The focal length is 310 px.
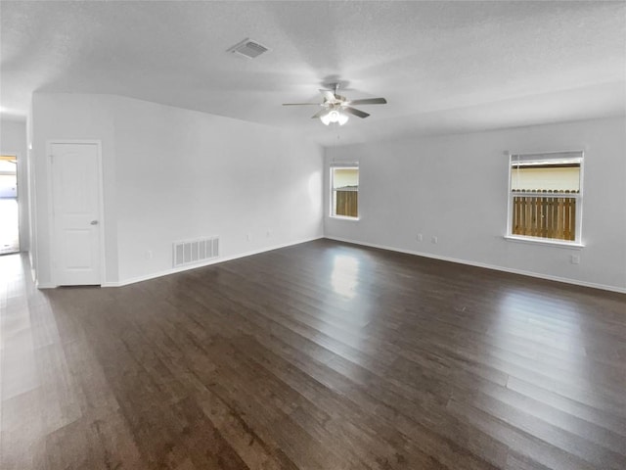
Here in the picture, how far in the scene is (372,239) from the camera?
283 inches

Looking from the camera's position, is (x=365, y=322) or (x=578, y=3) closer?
(x=578, y=3)

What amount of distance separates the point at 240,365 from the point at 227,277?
2.48m

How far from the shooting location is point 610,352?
272 cm

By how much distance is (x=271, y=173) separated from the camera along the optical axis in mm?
6602

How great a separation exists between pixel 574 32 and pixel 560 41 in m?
0.14

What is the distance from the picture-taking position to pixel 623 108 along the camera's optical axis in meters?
3.96

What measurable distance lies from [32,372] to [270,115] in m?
4.47

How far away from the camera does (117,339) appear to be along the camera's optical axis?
2.92 m

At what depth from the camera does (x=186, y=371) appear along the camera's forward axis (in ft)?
7.97

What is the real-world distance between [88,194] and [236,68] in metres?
2.83

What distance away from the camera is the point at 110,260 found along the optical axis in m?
4.40

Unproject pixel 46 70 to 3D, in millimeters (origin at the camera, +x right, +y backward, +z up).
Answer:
(-2795, -3256, 1729)

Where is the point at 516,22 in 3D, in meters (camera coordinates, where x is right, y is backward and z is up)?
(1.50, -2.29, 1.57)

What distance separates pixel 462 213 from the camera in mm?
5773

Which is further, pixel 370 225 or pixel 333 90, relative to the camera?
pixel 370 225

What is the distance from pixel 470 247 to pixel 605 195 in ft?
6.47

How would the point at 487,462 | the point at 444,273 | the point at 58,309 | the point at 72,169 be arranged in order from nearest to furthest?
1. the point at 487,462
2. the point at 58,309
3. the point at 72,169
4. the point at 444,273

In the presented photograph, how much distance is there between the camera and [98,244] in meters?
4.38

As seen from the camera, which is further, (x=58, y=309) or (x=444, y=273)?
(x=444, y=273)

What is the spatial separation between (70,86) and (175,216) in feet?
6.87

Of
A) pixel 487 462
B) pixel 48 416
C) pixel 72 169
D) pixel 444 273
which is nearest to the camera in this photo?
pixel 487 462

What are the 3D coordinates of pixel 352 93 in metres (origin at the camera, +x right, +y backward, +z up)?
(0.50, -3.95, 1.80)
